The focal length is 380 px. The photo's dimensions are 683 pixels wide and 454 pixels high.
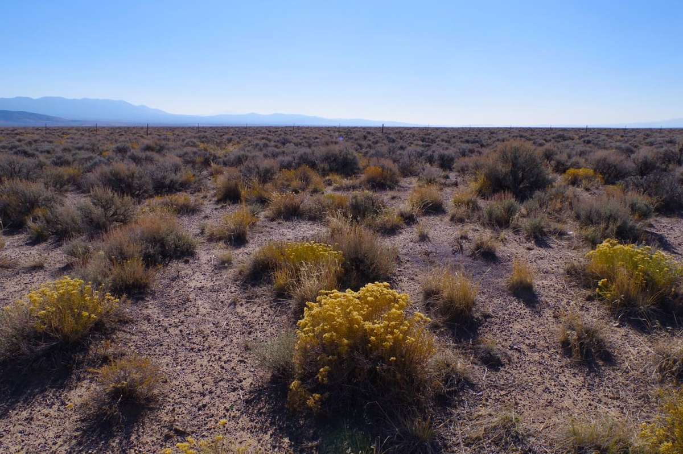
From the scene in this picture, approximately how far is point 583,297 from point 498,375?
2107mm

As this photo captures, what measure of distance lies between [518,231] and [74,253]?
7.72 metres

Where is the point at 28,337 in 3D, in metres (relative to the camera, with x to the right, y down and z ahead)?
(-3.00, 1.06, 3.63)

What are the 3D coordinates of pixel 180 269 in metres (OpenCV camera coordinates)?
(-2.43, 0.65, 5.71)

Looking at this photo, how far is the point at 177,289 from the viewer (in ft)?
16.8

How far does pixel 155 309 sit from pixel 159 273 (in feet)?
3.41

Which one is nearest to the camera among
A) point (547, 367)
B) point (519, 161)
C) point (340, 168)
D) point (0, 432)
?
point (0, 432)

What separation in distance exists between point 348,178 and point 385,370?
34.0 ft

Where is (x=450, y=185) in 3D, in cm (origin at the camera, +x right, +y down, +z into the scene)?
(341, -131, 1188)

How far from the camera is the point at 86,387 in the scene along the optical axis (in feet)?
10.8

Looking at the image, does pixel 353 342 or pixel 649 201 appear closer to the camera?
pixel 353 342

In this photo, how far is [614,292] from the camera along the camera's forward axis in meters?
4.45

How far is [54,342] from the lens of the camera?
363cm

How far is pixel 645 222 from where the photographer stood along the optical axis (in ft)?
24.0

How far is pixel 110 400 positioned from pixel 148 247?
10.4 feet

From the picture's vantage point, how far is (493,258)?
6.09 m

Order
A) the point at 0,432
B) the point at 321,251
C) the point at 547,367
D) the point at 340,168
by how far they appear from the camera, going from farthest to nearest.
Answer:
the point at 340,168 → the point at 321,251 → the point at 547,367 → the point at 0,432

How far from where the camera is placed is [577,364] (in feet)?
11.7

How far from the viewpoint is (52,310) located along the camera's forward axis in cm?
360

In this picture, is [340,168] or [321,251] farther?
[340,168]

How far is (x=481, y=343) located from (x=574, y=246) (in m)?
3.70

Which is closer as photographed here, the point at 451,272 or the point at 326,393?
the point at 326,393

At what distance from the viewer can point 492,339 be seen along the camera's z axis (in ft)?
12.8
